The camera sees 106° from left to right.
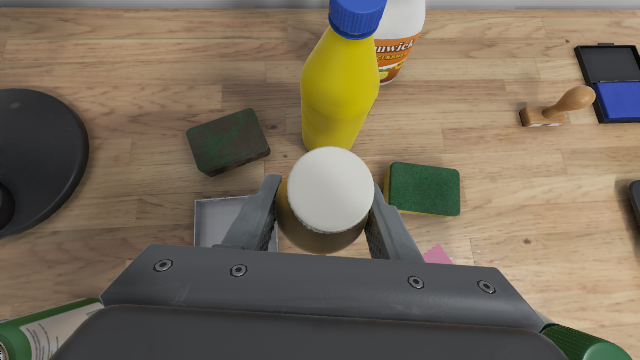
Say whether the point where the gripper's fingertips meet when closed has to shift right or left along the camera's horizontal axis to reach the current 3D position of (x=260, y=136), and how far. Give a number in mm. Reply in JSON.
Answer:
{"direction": "left", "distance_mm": 80}

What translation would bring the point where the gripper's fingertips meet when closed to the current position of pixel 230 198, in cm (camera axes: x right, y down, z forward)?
(-12.0, 1.7, 15.7)

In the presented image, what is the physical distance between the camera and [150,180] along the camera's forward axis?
33.4cm

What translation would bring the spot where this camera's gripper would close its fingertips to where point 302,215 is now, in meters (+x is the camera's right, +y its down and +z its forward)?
(-0.007, 0.005, -0.080)

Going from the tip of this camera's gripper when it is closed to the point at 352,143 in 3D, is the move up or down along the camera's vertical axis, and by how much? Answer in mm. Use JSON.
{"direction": "up", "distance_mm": 57}

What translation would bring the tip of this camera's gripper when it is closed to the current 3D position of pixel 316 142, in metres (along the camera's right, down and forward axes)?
(-0.005, -0.055, 0.140)

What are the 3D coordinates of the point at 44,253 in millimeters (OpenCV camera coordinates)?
(-348, 93, 305)

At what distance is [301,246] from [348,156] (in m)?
0.060

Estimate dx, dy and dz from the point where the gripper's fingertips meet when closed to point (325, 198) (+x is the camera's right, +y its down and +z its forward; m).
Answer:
(0.001, -0.001, -0.078)

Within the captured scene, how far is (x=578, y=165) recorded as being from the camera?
376 mm

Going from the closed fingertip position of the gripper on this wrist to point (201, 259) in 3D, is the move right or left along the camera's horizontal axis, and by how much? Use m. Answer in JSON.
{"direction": "left", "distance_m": 0.035}

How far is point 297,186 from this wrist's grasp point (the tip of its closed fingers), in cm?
7.8

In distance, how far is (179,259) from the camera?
0.069 meters

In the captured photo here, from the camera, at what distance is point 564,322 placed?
0.322 m

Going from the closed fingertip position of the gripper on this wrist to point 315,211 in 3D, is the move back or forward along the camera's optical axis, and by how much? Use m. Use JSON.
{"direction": "back", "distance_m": 0.079}

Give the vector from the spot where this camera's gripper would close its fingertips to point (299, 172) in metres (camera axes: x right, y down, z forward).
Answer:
(-0.008, -0.010, -0.077)

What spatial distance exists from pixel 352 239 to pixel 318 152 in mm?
59

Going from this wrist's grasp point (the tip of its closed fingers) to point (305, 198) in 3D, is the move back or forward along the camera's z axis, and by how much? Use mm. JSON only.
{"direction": "back", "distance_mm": 79}

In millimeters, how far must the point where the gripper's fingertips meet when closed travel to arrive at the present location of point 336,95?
92

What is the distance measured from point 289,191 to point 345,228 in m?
0.023
